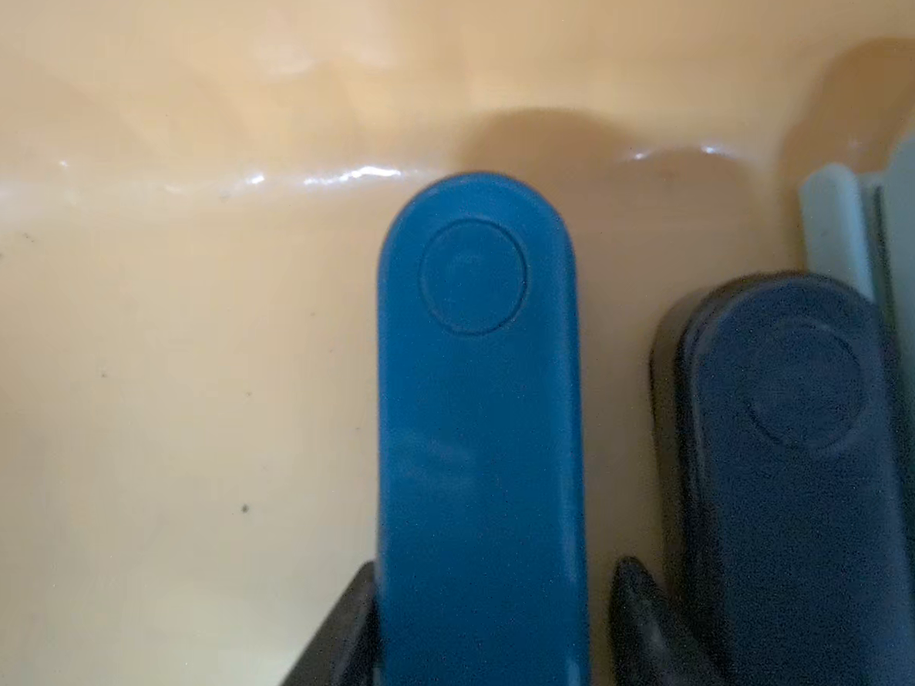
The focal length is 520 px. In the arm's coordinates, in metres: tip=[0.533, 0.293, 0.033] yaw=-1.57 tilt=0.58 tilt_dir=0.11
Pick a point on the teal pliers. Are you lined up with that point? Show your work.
Teal pliers: pixel (479, 436)
Spot straight below the gripper: (507, 590)
Offset right in the image ≈ -0.002 m
Offset up in the image ≈ 0.029 m
Image right, in the arm's axes = (cos(yaw), sin(yaw)) = (cos(-1.57), sin(-1.57)) = (0.001, -1.000)
Image up, in the arm's axes = (-sin(yaw), cos(yaw)) = (1.000, 0.001)
Move = offset right × image right + offset up × image up = -0.002 × (0.001, -1.000) + 0.029 × (1.000, 0.001) = (0.029, 0.002) m
New position = tip + move = (0.533, 0.293) + (0.029, 0.002) = (0.562, 0.295) m
Length of the move = √(0.029² + 0.002²) = 0.029 m
Lined up (within 0.02 m)? 0.029 ≥ 0.02, so no
